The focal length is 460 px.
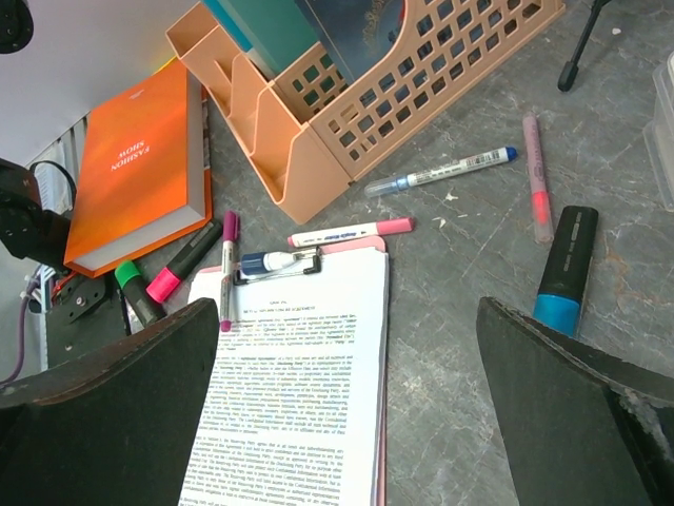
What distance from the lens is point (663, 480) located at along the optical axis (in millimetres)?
60

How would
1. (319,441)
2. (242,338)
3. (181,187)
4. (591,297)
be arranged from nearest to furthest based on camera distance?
(591,297), (319,441), (242,338), (181,187)

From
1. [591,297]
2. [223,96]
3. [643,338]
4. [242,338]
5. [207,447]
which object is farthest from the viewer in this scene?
[223,96]

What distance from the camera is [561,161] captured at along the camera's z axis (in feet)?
1.166

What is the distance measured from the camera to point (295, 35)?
41.9 centimetres

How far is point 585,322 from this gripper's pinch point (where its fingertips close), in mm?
223

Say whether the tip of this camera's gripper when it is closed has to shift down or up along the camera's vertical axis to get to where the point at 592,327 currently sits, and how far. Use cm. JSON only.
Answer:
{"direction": "down", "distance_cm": 3.2}

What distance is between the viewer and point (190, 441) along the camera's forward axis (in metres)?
0.124

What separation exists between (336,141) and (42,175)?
0.600 m

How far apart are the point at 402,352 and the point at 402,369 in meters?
0.013

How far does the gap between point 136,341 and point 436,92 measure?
385 mm

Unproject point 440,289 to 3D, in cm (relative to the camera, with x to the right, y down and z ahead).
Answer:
(8.2, 2.9, 35.7)

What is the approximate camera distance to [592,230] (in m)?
0.313

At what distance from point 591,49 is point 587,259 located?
206mm

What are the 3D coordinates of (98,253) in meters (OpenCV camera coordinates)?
(-0.271, 0.001, 0.525)

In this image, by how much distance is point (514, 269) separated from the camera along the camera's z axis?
1.103ft

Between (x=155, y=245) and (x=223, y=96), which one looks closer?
(x=155, y=245)

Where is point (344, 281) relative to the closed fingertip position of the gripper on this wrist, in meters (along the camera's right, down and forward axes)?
(0.004, 0.008, 0.246)

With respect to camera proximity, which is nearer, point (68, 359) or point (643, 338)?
point (643, 338)

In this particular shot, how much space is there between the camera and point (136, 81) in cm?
78.4

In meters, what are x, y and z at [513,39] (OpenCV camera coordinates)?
(0.163, -0.197, 0.413)

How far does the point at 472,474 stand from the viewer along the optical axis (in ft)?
0.956

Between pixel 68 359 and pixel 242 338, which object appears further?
pixel 68 359

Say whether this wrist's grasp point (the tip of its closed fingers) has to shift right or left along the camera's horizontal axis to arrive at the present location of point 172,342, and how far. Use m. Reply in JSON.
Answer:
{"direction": "left", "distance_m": 0.043}

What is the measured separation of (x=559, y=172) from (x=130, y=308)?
0.458 m

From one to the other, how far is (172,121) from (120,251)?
0.169 metres

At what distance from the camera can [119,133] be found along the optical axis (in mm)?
605
